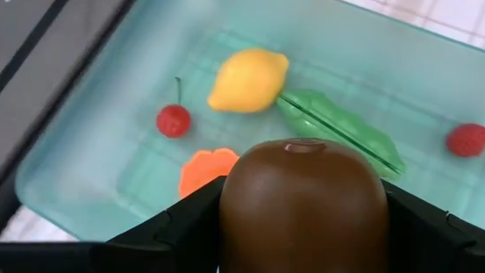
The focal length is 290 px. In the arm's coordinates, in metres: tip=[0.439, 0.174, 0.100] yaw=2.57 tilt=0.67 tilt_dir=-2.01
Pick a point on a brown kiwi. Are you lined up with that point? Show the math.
Brown kiwi: pixel (303, 213)
Where the gripper would land, going straight down: (299, 191)
Gap right in the image ~ 0.001 m
Gap up in the image ~ -0.011 m
Image right, in the arm's axes = (cos(yaw), sin(yaw)) = (cos(2.57), sin(2.57)) = (-0.841, 0.541)
Image up, in the arm's axes = (-sin(yaw), cos(yaw)) = (-0.541, -0.841)
Move = gap right * image right + gap up * image up = 0.001 * (-0.841, 0.541) + (-0.011) * (-0.541, -0.841) = (0.005, 0.010) m
Target = tip + move = (0.439, 0.174) + (0.005, 0.010) = (0.444, 0.184) m
Length of the move = sqrt(0.005**2 + 0.010**2) = 0.011 m
Lined up (within 0.02 m)? 0.011 < 0.02, so yes
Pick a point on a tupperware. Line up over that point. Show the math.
Tupperware: pixel (94, 170)
Where the gripper would land, going straight down: (299, 191)
Gap right in the image ~ -0.162 m
Gap up in the image ~ 0.032 m
Image right, in the arm's axes = (cos(yaw), sin(yaw)) = (cos(2.57), sin(2.57)) = (-0.841, 0.541)
Image up, in the arm's axes = (-sin(yaw), cos(yaw)) = (-0.541, -0.841)
Move = gap right * image right + gap up * image up = -0.162 * (-0.841, 0.541) + 0.032 * (-0.541, -0.841) = (0.119, -0.115) m
Target = tip + move = (0.439, 0.174) + (0.119, -0.115) = (0.558, 0.059) m
Length of the move = sqrt(0.119**2 + (-0.115)**2) = 0.165 m
Already lined up (within 0.02 m)? 0.165 >= 0.02, so no
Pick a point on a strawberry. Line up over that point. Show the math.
Strawberry: pixel (467, 139)
Where the gripper would land, going straight down: (299, 191)
Gap right in the image ~ 0.110 m
Gap up in the image ~ 0.043 m
Image right, in the arm's axes = (cos(yaw), sin(yaw)) = (cos(2.57), sin(2.57)) = (-0.841, 0.541)
Image up, in the arm's axes = (-sin(yaw), cos(yaw)) = (-0.541, -0.841)
Move = gap right * image right + gap up * image up = 0.110 * (-0.841, 0.541) + 0.043 * (-0.541, -0.841) = (-0.116, 0.023) m
Target = tip + move = (0.439, 0.174) + (-0.116, 0.023) = (0.323, 0.197) m
Length of the move = sqrt((-0.116)**2 + 0.023**2) = 0.118 m
Already lined up (within 0.02 m)? 0.118 >= 0.02, so no
